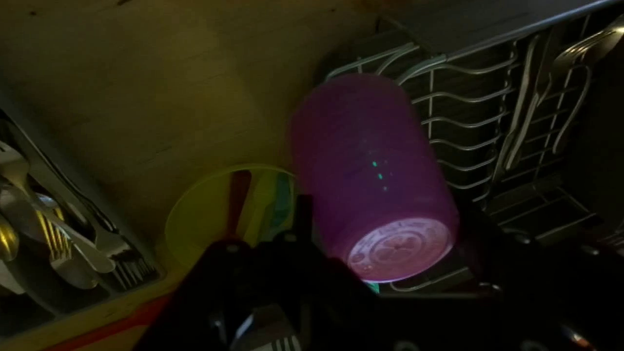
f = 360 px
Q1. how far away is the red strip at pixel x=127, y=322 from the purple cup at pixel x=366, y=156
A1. Approximately 50.5 cm.

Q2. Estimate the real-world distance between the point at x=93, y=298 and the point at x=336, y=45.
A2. Approximately 38.7 cm.

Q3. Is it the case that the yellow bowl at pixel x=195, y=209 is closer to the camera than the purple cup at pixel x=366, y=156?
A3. No.

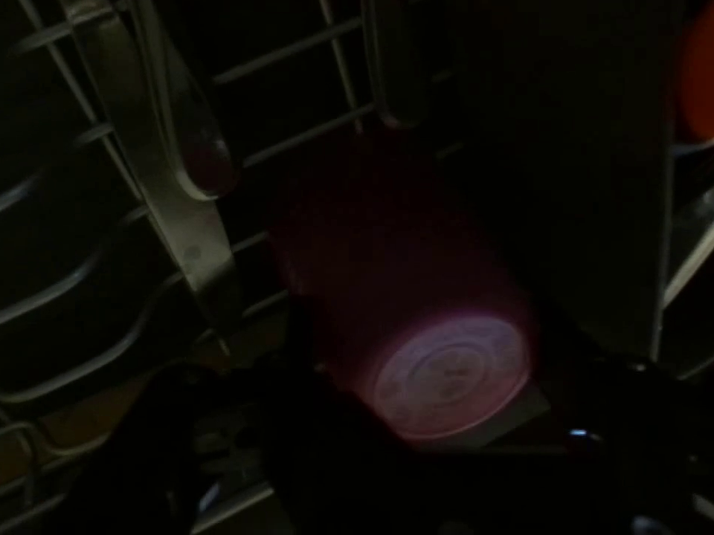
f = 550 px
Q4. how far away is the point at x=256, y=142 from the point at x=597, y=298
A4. Approximately 12.5 cm.

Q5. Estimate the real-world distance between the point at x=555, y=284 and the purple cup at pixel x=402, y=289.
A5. Approximately 8.1 cm.

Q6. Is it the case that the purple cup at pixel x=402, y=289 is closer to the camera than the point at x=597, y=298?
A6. Yes.

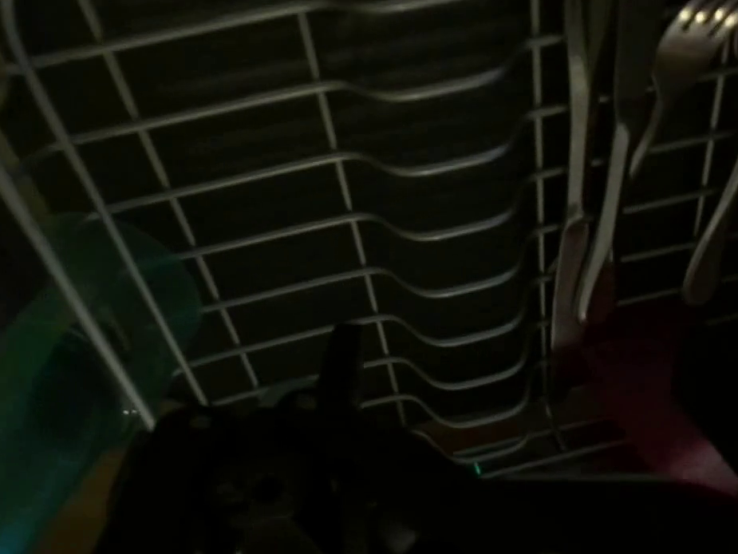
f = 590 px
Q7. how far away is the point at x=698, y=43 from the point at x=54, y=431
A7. Approximately 28.8 cm.

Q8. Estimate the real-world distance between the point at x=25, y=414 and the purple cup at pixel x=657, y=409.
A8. Approximately 28.6 cm.

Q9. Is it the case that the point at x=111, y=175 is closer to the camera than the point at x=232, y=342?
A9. Yes.

